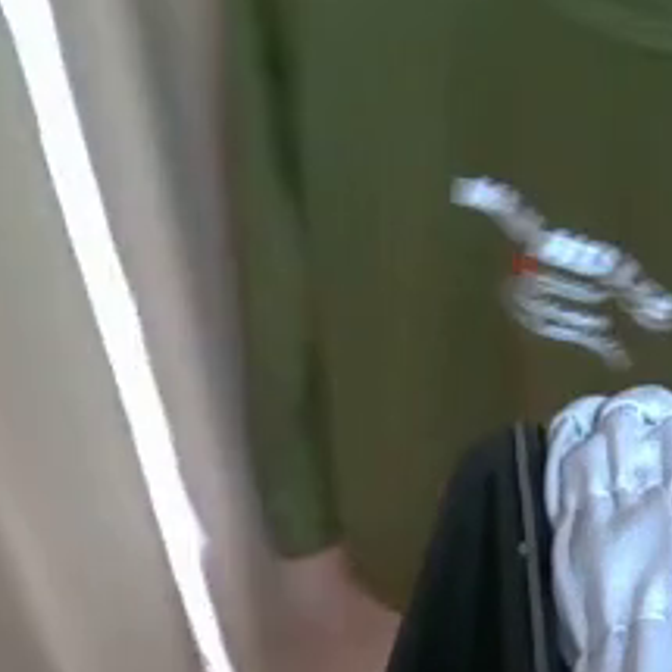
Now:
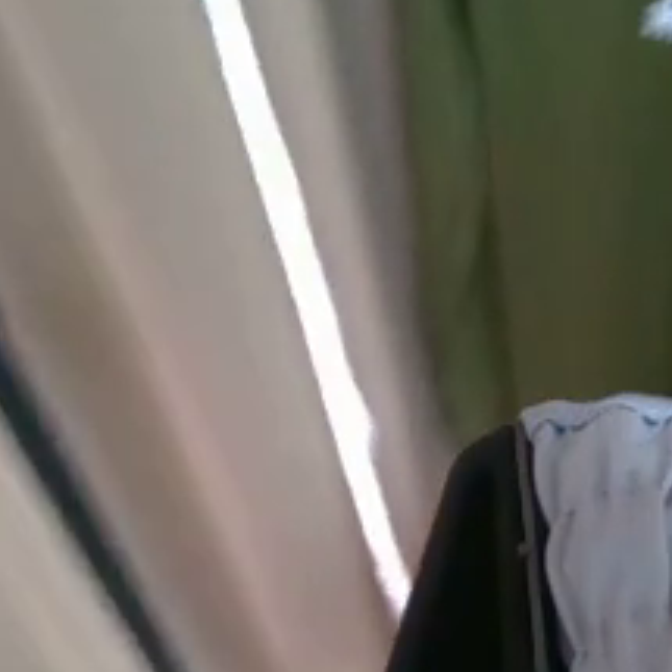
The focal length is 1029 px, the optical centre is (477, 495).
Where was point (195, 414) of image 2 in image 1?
[24, 526]
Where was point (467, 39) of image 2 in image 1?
[299, 193]
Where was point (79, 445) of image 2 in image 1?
out of view
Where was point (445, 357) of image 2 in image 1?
[275, 469]
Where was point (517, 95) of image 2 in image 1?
[346, 245]
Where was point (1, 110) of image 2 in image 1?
out of view
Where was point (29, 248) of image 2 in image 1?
out of view
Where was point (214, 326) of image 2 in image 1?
[47, 443]
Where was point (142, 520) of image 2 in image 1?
out of view
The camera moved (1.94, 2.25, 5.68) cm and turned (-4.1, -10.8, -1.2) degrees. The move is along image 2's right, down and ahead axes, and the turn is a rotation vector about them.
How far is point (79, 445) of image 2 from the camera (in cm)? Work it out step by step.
Same point in image 1: out of view, so can't triangulate
Depth ≈ 75.4 cm
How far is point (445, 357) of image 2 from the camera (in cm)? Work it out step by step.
Same point in image 1: (275, 469)
Lens distortion: small
Without the rotation = (275, 469) rotated by (4.1, 10.8, 1.2) degrees = (472, 394)
Shift in y = 394 - 357 = 37 px
Pixels from centre = 394 - 495 = -101 px
Depth = (focal length * move down - pixels from centre * move ahead) / shift = (1029 * 2.25 - (-101) * 5.68) / 37 = (2315.25 - (-573.68)) / 37 = 2888.93 / 37 = 78.1 cm
